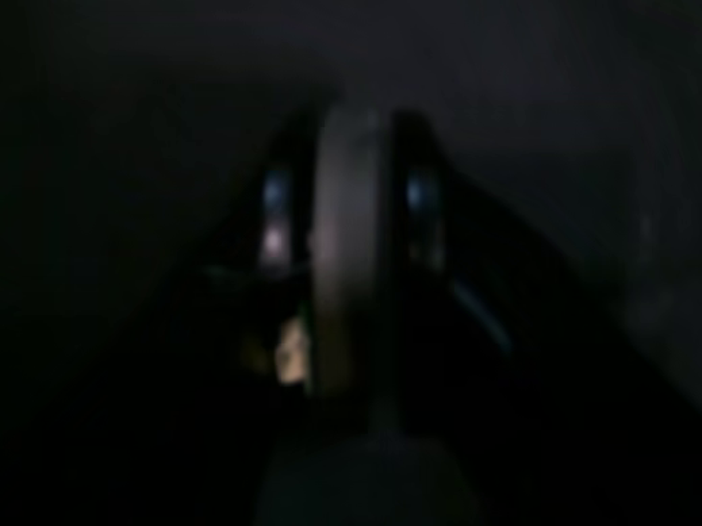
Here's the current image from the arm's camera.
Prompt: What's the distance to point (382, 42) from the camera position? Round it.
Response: Around 5 in.

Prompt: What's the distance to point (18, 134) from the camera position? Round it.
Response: Around 5 in.

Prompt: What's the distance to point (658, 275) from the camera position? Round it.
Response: Around 5 in.

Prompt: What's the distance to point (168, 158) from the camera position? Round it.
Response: Around 5 in.

